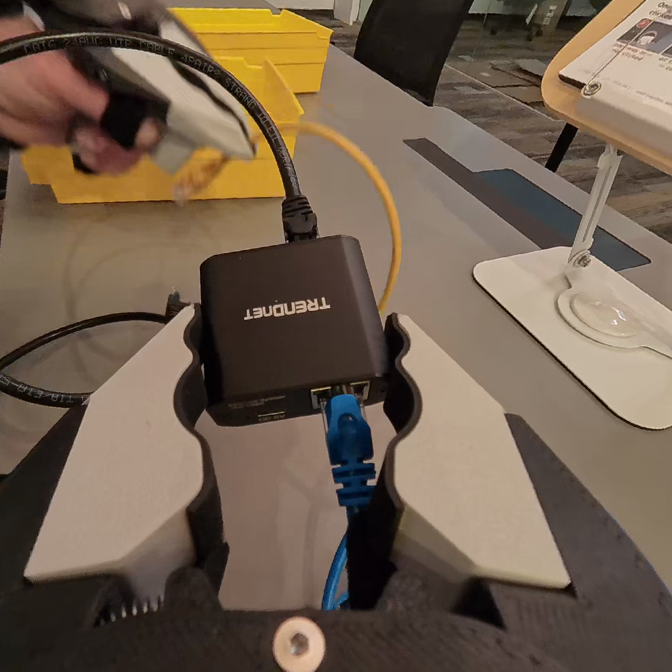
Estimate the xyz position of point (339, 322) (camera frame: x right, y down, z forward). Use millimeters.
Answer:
(0, -3, 121)

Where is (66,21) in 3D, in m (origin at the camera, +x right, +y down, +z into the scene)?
(-0.146, -0.168, 0.223)

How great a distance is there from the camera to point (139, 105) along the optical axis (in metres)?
0.247

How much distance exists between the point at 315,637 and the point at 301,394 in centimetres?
6.7

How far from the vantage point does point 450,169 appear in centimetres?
67.3

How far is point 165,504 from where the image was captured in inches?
2.61

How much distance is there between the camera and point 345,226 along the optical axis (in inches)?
20.36

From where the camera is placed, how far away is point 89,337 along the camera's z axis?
1.104 feet

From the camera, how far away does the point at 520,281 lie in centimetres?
47.8

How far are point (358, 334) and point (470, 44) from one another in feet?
18.005

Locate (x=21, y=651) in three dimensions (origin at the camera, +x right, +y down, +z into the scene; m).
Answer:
(-0.039, 0.039, 0.047)

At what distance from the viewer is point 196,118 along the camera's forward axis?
0.252m

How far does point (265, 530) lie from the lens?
0.826ft

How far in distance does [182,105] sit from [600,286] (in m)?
0.443

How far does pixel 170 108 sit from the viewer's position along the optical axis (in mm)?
244
